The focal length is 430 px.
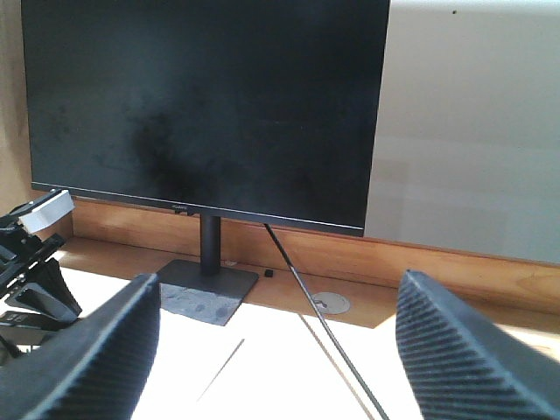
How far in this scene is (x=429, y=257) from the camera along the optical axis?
0.743 meters

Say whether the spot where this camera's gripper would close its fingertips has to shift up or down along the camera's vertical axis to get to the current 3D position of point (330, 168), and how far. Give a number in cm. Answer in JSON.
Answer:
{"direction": "up", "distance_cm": 6.9}

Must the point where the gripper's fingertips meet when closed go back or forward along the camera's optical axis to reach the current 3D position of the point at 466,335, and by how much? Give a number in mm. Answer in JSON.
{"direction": "back", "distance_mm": 36}

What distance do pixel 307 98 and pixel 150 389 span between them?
1.307 ft

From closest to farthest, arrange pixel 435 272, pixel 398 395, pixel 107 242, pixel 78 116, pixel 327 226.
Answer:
pixel 398 395, pixel 327 226, pixel 78 116, pixel 435 272, pixel 107 242

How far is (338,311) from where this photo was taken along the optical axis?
68.5cm

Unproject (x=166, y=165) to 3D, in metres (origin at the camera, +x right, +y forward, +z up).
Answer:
(-0.169, 0.635, 0.048)

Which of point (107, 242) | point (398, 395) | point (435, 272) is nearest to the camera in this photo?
point (398, 395)

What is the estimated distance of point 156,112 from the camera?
2.030ft

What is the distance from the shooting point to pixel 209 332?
1.980 ft

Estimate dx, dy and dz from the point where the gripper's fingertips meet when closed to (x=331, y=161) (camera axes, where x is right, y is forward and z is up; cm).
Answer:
(6.5, 44.7, 7.8)

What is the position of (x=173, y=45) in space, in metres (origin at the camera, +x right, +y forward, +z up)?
(-0.147, 0.587, 0.209)

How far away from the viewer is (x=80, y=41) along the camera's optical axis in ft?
2.042

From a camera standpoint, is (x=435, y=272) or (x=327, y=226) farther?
(x=435, y=272)

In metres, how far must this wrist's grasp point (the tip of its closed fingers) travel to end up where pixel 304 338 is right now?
0.521

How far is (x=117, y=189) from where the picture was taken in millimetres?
664

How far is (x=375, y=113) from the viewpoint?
1.776ft

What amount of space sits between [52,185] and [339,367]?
1.702ft

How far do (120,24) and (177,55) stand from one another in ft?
0.308

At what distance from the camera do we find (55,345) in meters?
0.080

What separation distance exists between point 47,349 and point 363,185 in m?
0.508

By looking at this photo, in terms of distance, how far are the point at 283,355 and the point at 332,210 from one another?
203 millimetres

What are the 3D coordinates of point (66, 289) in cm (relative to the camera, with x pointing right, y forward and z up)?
(-25.5, 51.4, -10.8)

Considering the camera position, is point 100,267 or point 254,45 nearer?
point 254,45

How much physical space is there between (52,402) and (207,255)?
70.0cm

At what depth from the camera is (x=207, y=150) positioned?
2.005ft

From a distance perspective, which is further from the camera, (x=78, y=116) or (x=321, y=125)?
(x=78, y=116)
